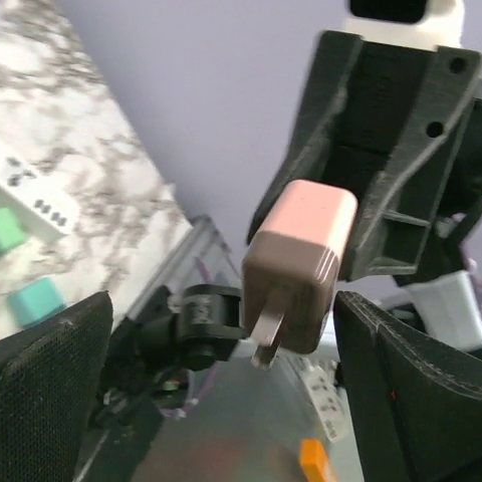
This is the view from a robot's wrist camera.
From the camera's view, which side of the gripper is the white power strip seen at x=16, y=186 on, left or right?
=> left
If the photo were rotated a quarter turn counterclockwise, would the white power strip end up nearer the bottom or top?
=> bottom
